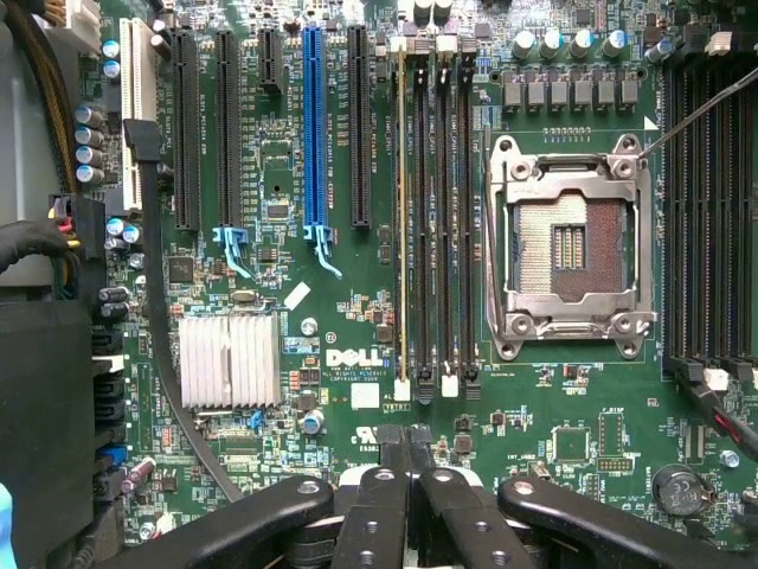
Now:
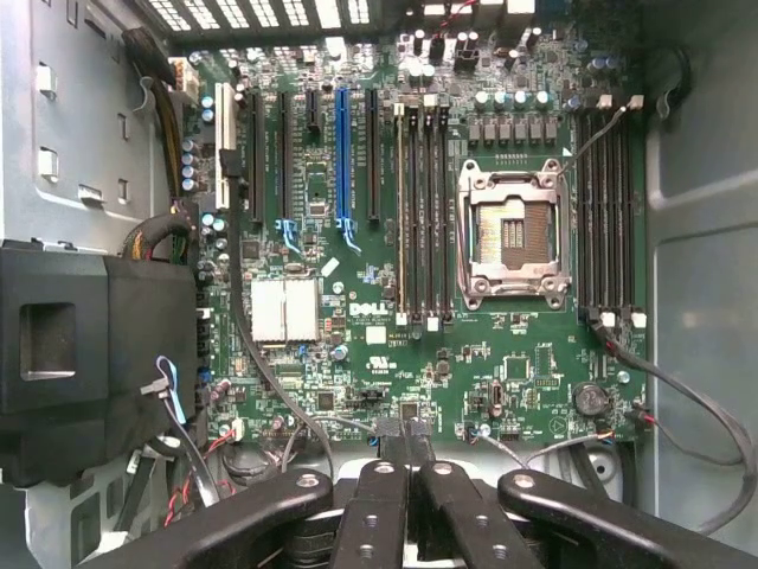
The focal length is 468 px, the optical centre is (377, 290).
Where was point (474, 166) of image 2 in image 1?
[511, 145]
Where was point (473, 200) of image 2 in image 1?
[509, 197]
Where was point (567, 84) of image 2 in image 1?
[653, 21]
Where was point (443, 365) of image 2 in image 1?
[463, 440]
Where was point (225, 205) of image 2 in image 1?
[137, 205]
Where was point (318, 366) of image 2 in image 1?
[280, 440]
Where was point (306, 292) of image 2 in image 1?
[260, 333]
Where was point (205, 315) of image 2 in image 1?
[115, 367]
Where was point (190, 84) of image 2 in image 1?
[80, 20]
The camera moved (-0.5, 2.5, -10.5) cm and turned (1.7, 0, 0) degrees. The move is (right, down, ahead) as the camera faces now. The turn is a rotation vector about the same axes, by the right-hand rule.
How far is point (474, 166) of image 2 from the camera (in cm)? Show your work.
Match in image 1: (511, 145)
Lens distortion: small
Without the rotation = (511, 145) rotated by (-1.7, 0, 0) degrees = (510, 160)
Shift in x = 510 − 474 = 36 px
Pixels from centre = 510 − 377 = 133 px
Depth = (focal length × move right − pixels from centre × move ahead) / shift = (468 × (-0.5) − 133 × (-10.5)) / 36 = (-234 − (-1396.5)) / 36 = 1162.5 / 36 = 32.3 cm
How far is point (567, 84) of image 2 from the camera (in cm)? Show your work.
Match in image 1: (653, 21)
Lens distortion: small
Without the rotation = (653, 21) rotated by (-1.7, 0, 0) degrees = (648, 39)
Shift in x = 648 − 567 = 81 px
Pixels from centre = 648 − 377 = 271 px
Depth = (focal length × move right − pixels from centre × move ahead) / shift = (468 × (-0.5) − 271 × (-10.5)) / 81 = (-234 − (-2845.5)) / 81 = 2611.5 / 81 = 32.2 cm
